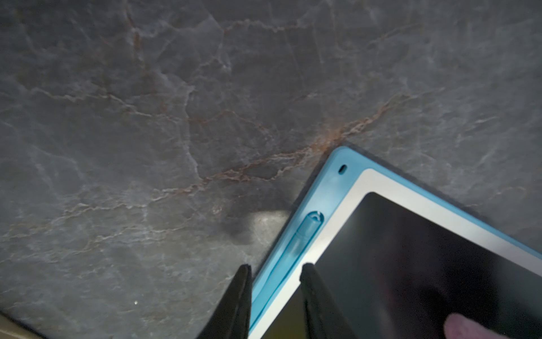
estimated depth of the surface at 219,235	10.4 cm
the surface at 90,160 depth (from camera)	8.6 cm
sensor-to-surface at 240,274 distance	8.2 cm
estimated depth of the surface at 243,247	10.7 cm
depth at the surface at 96,211	9.6 cm
camera depth of the surface at 218,195	9.4 cm
depth at the surface at 450,183	9.7 cm
